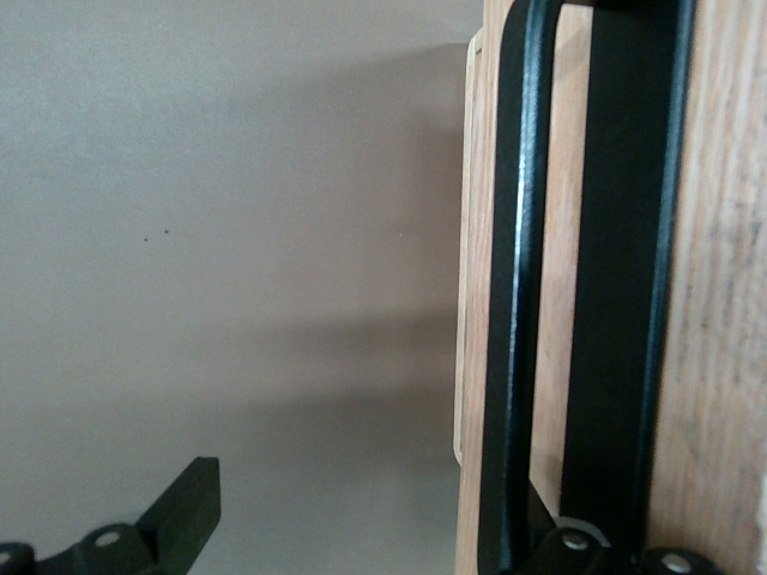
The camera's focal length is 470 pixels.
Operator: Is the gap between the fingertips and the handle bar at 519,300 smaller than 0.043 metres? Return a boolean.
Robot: false
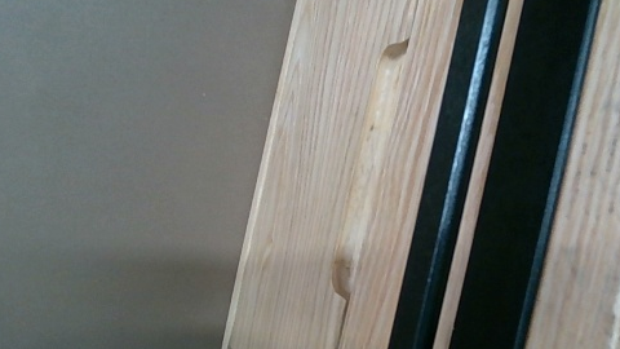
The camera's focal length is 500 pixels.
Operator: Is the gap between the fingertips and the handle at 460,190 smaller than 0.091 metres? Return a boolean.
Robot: true
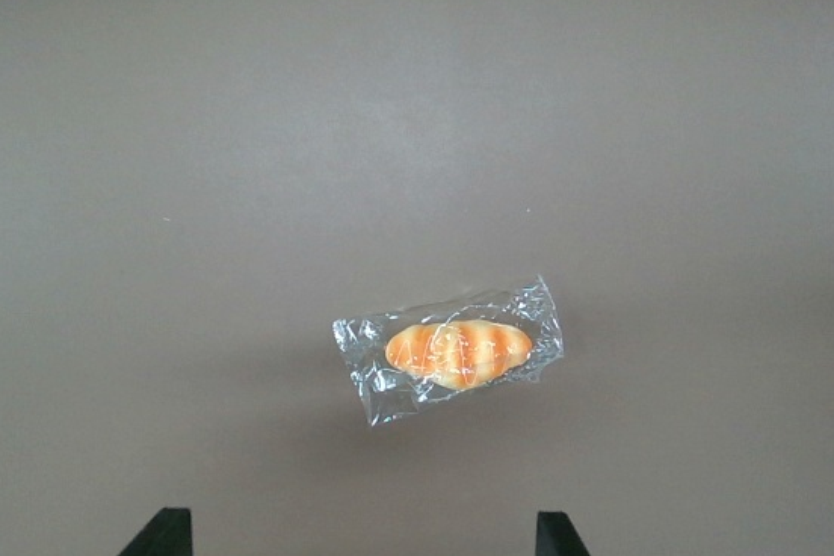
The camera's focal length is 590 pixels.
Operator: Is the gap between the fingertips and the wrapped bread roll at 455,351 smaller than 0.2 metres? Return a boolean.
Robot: false
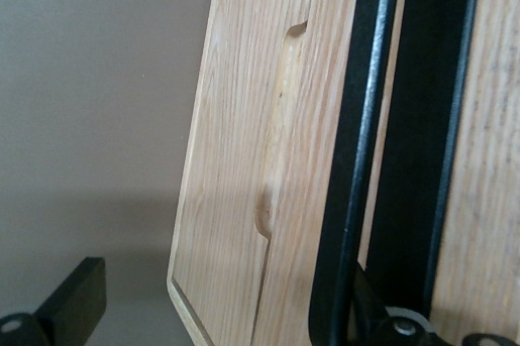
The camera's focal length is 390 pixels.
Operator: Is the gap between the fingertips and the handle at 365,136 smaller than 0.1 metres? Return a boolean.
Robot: true
